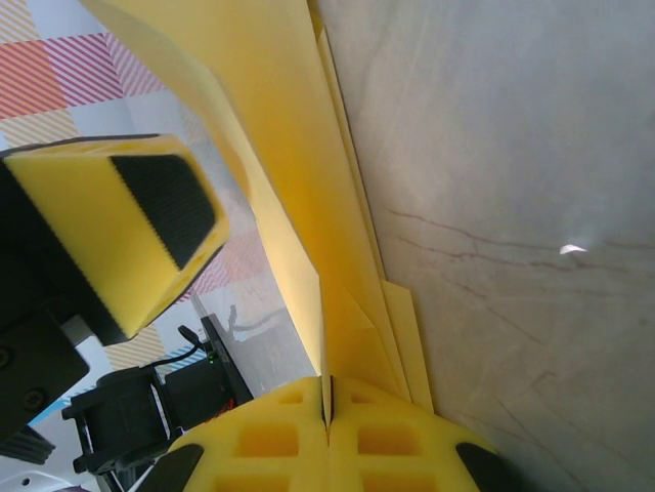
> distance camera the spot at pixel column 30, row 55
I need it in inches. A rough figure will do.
20
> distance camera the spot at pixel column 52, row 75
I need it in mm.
534
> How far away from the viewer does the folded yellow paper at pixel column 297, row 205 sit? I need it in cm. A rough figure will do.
8
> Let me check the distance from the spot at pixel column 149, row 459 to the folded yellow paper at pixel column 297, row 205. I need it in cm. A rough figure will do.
40
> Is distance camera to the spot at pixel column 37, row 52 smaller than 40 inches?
Yes.
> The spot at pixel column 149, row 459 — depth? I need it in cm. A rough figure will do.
38
